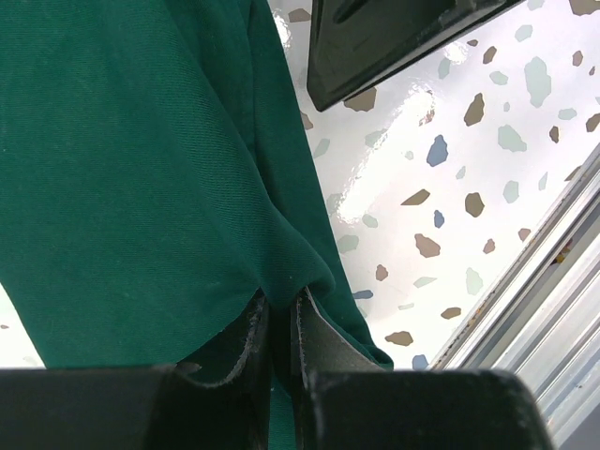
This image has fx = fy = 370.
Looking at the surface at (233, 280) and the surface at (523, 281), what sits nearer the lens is the surface at (233, 280).
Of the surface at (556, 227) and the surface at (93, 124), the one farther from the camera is the surface at (556, 227).
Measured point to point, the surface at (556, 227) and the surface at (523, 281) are 0.04 m apart.
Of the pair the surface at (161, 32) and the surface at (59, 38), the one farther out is the surface at (59, 38).
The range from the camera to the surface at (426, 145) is 0.22 m.
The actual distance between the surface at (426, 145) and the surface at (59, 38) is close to 0.20 m.
